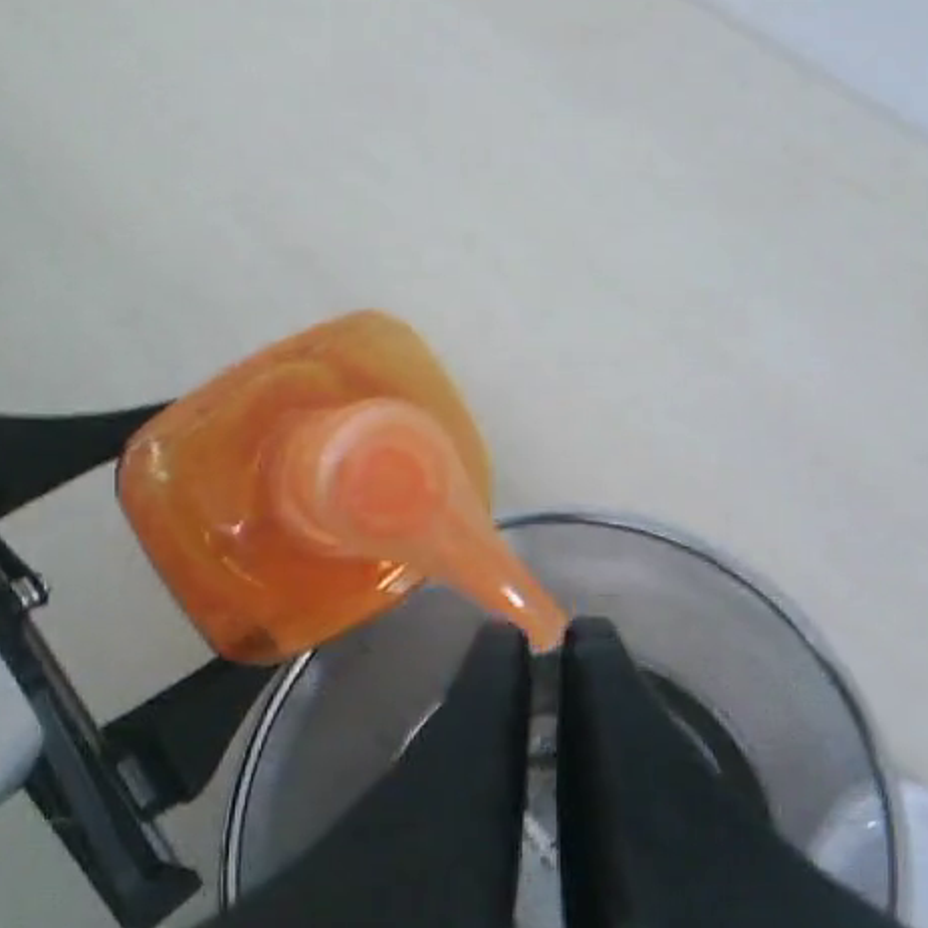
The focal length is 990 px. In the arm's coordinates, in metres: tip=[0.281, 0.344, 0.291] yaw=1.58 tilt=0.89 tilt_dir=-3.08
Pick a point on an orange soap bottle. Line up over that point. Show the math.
Orange soap bottle: at (256, 583)
Spot straight below the gripper: (578, 909)
Offset right in the image: about -0.075 m
Offset up in the image: about 0.056 m
Image right, in the arm's axes = (cos(yaw), sin(yaw)) = (cos(1.58), sin(1.58)) = (-0.009, 1.000)
Image up, in the arm's axes = (-sin(yaw), cos(yaw)) = (-1.000, -0.009)
Move = offset right * image right + offset up * image up = -0.075 * (-0.009, 1.000) + 0.056 * (-1.000, -0.009) = (-0.055, -0.076) m
New position = tip + move = (0.281, 0.344) + (-0.055, -0.076) = (0.226, 0.268) m
Length of the move = sqrt((-0.055)^2 + (-0.076)^2) = 0.094 m
Lined up before moving (within 0.02 m)? 0.094 >= 0.02, so no
